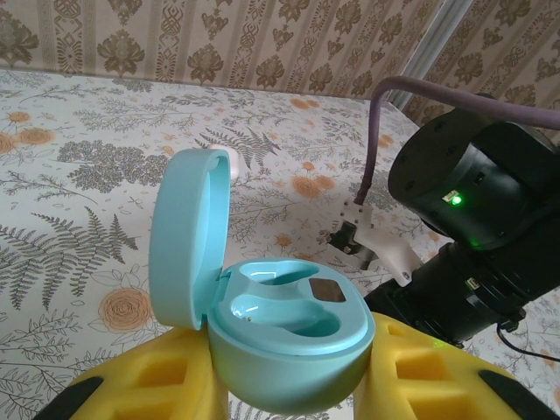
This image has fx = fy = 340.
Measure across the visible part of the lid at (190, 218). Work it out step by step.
Actual size ≈ 3.5 cm
Opposite edges: (178, 325), (198, 150)
Apparent size = √((198 − 178)² + (325 − 150)²) = 176 px
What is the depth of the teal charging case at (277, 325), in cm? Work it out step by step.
Actual size ≈ 5.4 cm
Opposite edges: (157, 199), (345, 396)
Apparent size = √((345 − 157)² + (396 − 199)²) = 272 px
Depth = focal length × actual size ÷ apparent size = 340 × 5.4 ÷ 272 = 6.8 cm
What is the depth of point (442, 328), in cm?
22.5
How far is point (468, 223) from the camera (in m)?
0.178
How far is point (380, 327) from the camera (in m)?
0.078
